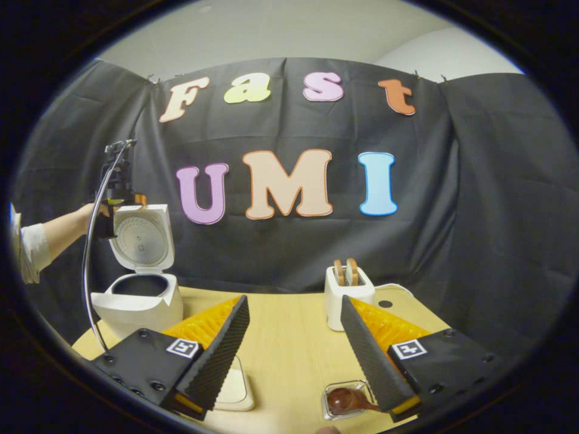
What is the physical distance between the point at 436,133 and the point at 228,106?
38.40 inches

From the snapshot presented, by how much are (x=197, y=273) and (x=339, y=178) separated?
81.2 centimetres

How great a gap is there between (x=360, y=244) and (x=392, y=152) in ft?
1.508

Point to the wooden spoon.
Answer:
(347,399)

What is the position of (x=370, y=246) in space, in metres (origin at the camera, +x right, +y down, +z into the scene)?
(0.328, 0.135, 0.734)

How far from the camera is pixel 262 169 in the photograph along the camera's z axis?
72.8 cm

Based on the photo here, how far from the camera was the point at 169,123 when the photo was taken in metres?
0.751

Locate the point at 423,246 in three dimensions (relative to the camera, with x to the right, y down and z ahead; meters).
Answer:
(0.600, 0.150, 0.708)

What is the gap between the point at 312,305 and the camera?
604mm

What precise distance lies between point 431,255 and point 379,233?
1.080 feet

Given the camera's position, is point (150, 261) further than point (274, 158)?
No

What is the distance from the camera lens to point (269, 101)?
0.696 m

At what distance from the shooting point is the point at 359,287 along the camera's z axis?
0.437 meters

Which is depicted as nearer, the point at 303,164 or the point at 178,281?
the point at 303,164

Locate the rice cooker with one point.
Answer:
[139, 283]

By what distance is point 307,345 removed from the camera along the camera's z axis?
39.4 cm

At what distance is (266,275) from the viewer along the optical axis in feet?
2.665

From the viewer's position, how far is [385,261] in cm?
73.8

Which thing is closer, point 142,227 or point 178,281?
point 142,227
